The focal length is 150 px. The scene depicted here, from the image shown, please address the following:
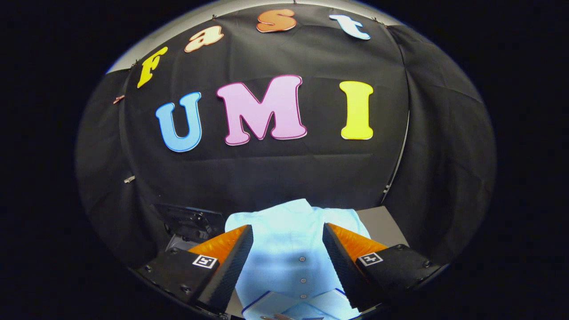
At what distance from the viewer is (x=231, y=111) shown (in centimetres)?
52.3

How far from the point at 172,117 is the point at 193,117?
6.06 inches

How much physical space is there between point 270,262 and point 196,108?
0.688m

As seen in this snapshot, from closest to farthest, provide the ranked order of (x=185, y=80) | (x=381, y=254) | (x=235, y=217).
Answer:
(x=381, y=254) < (x=235, y=217) < (x=185, y=80)

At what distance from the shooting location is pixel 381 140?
0.568 metres

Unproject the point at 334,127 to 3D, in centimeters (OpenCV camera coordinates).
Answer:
(18.6, -17.8, 55.2)

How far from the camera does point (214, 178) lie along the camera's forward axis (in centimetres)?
65.3

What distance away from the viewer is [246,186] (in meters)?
0.670

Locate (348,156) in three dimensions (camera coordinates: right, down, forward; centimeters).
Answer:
(26.3, -5.0, 60.3)

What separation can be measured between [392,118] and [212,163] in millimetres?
880

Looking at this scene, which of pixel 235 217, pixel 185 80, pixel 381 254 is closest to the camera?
pixel 381 254

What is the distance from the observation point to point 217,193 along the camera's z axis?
69.1 cm

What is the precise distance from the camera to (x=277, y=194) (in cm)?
68.8

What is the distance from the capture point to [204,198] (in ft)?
2.332

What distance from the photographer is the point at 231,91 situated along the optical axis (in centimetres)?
48.4

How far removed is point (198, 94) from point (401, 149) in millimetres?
1019

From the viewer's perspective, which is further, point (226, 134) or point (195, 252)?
point (226, 134)

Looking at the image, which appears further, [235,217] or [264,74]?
[264,74]

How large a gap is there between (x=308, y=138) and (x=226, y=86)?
431mm

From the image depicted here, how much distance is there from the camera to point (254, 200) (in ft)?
2.311

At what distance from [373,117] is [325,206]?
55.3 cm

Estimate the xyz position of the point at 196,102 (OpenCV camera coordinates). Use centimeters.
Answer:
(-41.3, -32.6, 49.5)

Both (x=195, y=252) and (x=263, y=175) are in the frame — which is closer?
(x=195, y=252)
